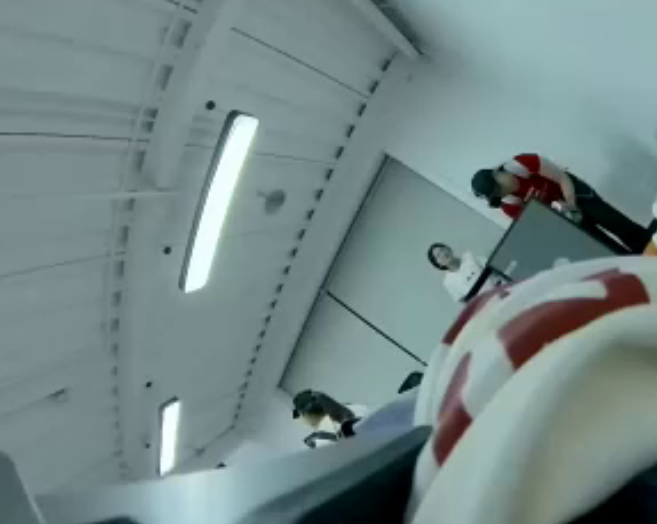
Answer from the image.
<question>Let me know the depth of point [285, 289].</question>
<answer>roughly 2895 mm</answer>
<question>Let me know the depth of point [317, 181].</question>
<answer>roughly 2589 mm</answer>
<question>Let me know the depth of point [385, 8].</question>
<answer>roughly 1773 mm</answer>
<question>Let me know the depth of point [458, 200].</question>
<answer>roughly 2181 mm</answer>
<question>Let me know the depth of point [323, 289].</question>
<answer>roughly 2846 mm</answer>
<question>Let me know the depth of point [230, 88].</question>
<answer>roughly 1707 mm</answer>
